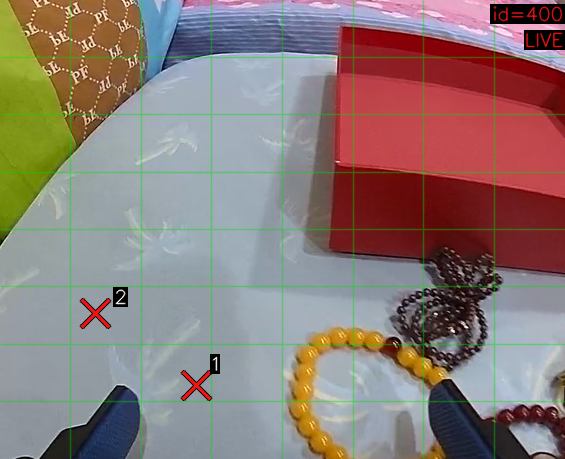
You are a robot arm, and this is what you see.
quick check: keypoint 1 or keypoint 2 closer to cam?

Keypoint 1

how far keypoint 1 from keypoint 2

6.1 centimetres

